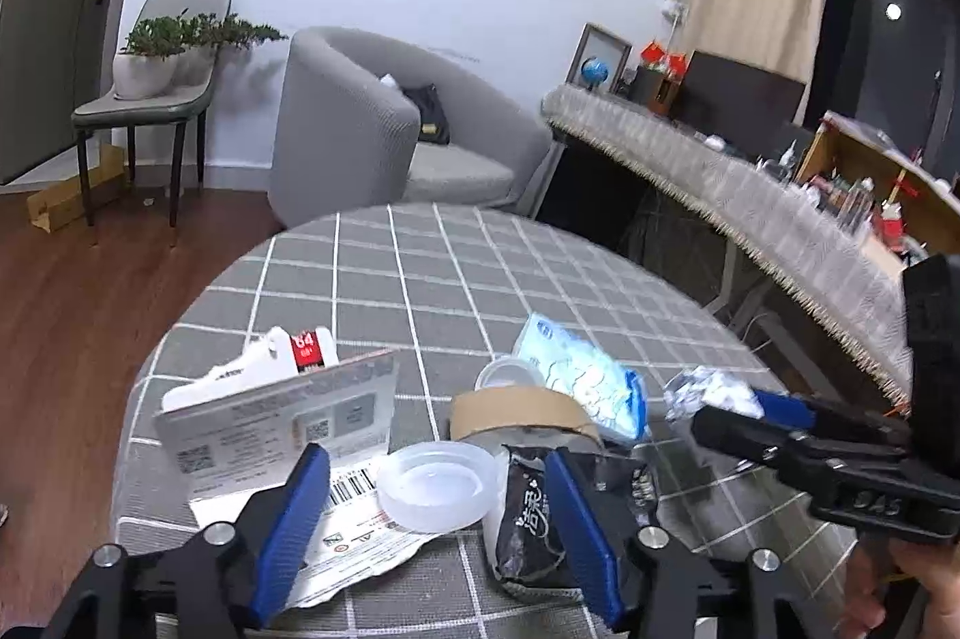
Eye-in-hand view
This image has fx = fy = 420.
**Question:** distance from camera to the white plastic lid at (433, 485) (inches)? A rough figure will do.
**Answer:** 5

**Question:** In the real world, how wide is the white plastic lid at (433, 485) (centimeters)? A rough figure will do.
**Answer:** 4

